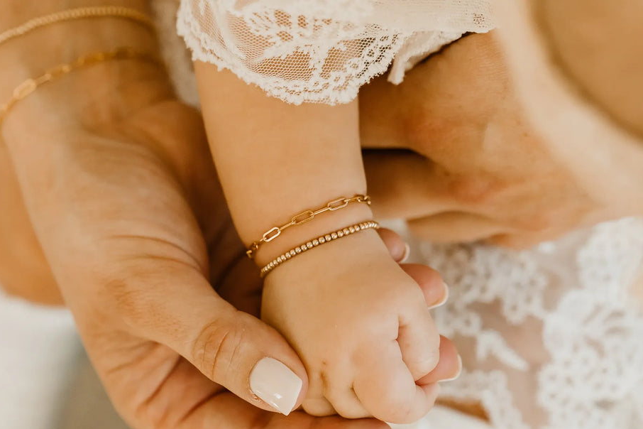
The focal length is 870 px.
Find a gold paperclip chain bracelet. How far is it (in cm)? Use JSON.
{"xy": [305, 219], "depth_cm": 25.1}
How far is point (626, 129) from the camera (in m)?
0.161
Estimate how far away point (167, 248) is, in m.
0.273
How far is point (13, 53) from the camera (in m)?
0.320
